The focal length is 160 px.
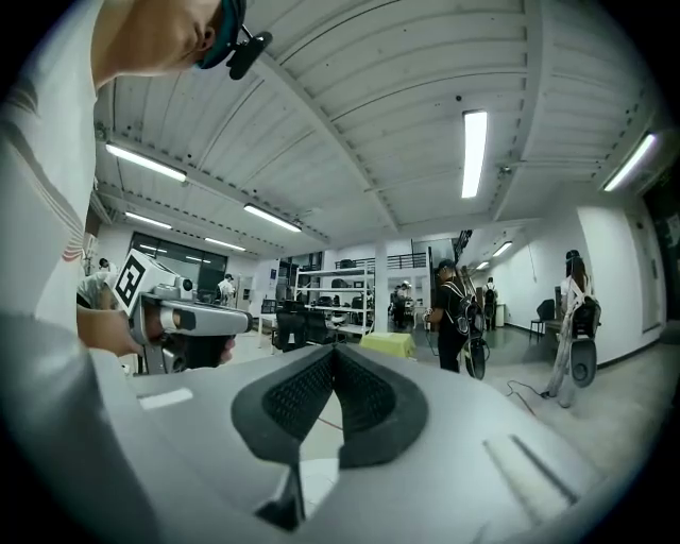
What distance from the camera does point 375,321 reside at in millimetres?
3278

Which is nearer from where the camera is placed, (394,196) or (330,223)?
(394,196)

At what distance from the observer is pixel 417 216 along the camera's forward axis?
301.5 cm

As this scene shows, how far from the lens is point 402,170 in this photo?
75.81 inches

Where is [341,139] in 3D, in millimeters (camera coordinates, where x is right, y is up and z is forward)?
(33, 1389, 1466)

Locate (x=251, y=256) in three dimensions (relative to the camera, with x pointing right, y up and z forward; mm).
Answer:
(-2918, 386, 4984)

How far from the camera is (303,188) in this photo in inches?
95.49

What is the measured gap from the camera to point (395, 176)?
206.3 centimetres

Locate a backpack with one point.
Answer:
[464,311]

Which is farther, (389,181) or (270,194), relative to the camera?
(270,194)

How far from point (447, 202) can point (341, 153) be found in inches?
83.30

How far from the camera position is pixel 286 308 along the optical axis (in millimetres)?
2434

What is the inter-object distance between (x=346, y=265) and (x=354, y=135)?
2526mm

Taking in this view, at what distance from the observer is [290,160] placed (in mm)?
1860

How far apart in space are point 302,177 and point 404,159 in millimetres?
1453

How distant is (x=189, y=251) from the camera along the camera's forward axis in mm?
4237

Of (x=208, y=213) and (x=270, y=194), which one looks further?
(x=208, y=213)

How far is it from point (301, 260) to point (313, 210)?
2722 mm
